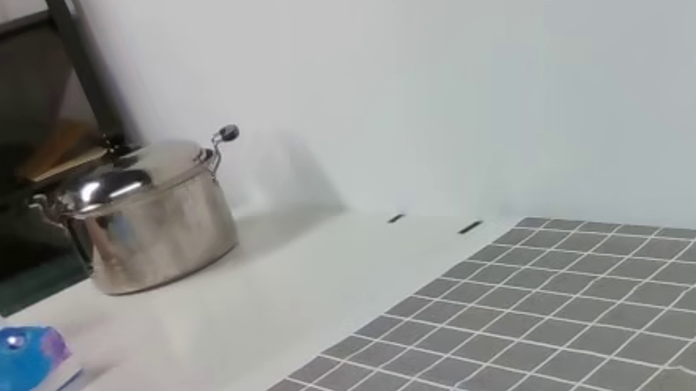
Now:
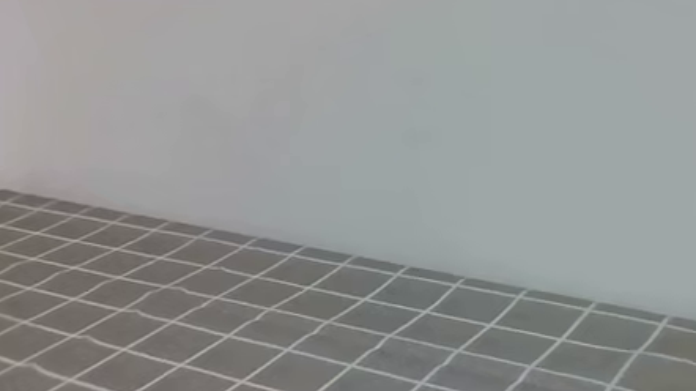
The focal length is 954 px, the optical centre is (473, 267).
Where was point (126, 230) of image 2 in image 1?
[667, 243]
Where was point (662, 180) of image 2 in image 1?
out of view
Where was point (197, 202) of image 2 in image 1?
out of view
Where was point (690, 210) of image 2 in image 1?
out of view
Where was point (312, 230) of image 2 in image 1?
out of view
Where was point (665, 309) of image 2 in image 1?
out of view
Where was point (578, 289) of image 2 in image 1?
out of view
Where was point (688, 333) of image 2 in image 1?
out of view
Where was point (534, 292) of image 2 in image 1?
out of view
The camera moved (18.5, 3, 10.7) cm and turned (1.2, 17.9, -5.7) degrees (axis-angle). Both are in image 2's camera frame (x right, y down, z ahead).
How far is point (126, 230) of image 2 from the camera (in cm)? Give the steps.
Match in image 1: (667, 243)
Lens distortion: small
Corrected for the turn = (667, 243) rotated by (-1.2, -17.9, 5.7) degrees = (367, 268)
Shift in x = 367 - 126 = 241 px
Pixels from centre = 367 - 473 = -106 px
Depth = (focal length * move right - pixels from centre * move ahead) / shift = (954 * 18.5 - (-106) * 10.7) / 241 = (17649 - (-1134.2)) / 241 = 18783.2 / 241 = 77.9 cm
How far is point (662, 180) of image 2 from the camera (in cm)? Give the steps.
Match in image 1: out of view, so can't triangulate
Depth by eye ~ 56.0 cm
